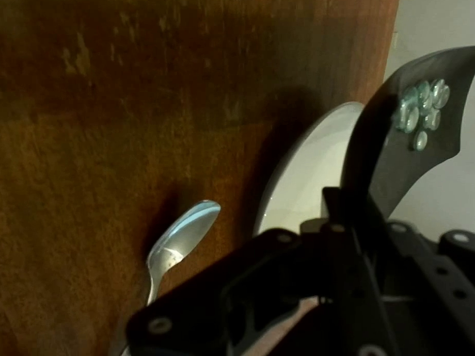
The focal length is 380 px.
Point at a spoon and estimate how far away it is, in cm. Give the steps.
Position in the image: (188, 232)
Edges: (149, 279), (210, 200)
Apparent size = √((210 − 149)² + (279 − 200)²) = 100 px
Physical size ≈ 6.5 cm
Distance = focal length × physical size ÷ apparent size = 380 × 6.5 ÷ 100 = 24.7 cm
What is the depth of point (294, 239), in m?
0.120
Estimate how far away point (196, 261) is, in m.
0.295
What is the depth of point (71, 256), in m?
0.200
